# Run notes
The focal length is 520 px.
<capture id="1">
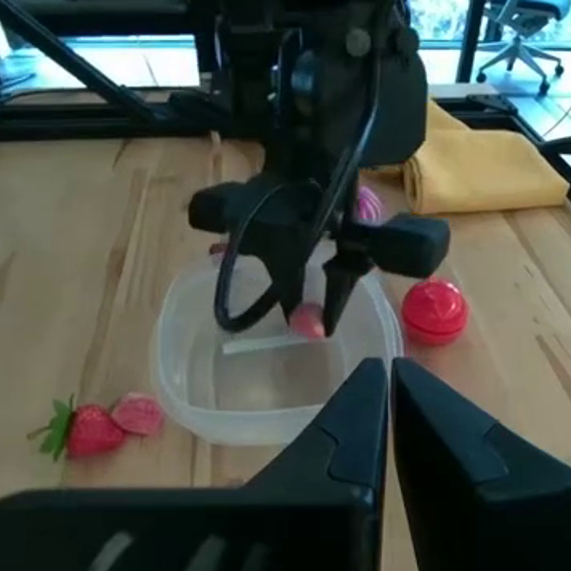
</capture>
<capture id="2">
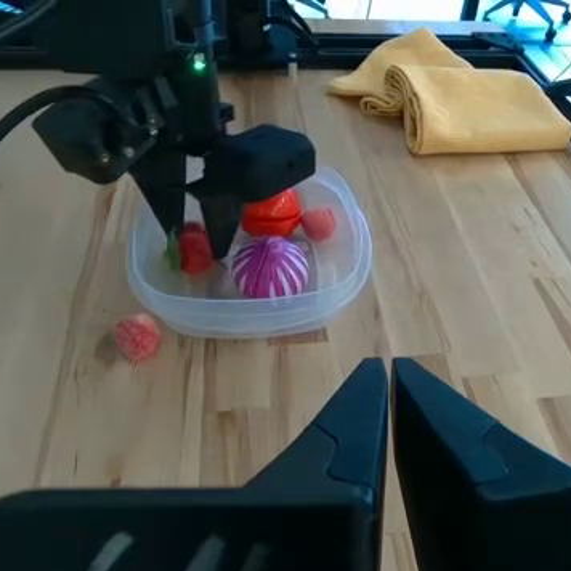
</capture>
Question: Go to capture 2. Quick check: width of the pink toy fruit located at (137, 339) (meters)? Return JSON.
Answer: {"result_m": 0.029}

